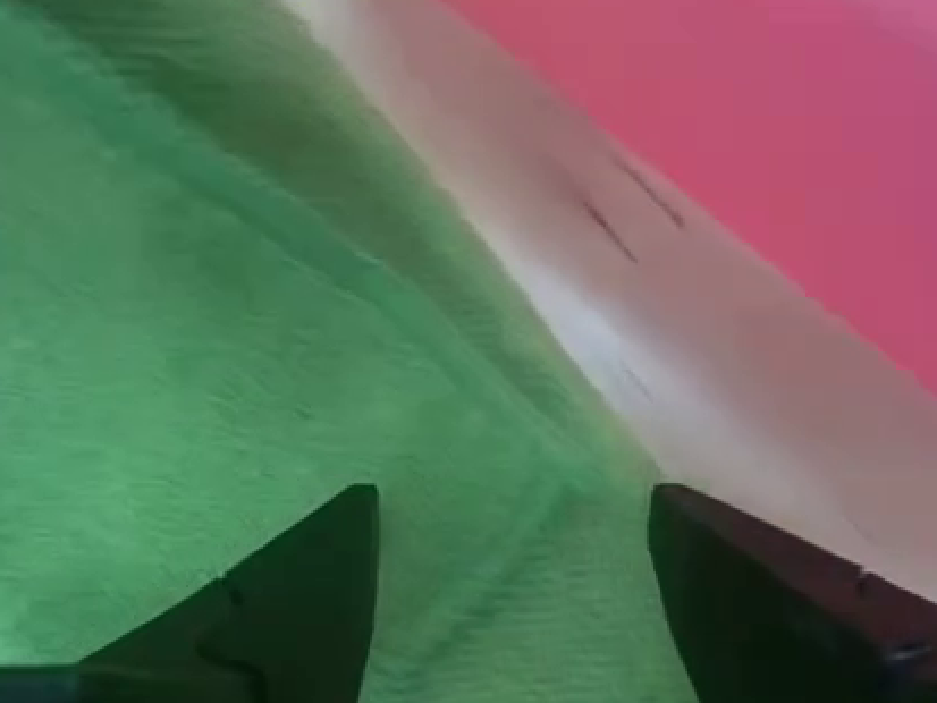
Horizontal alignment with the green towel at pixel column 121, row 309 requires moving which way, left or right?

Left, judging by the image.

how much further forward from the jaw tips to the green towel

Approximately 3.4 centimeters.

In the gripper's frame of reference, is the green towel up or down from the jaws' axis, and how much?

Just 2.1 centimeters up.

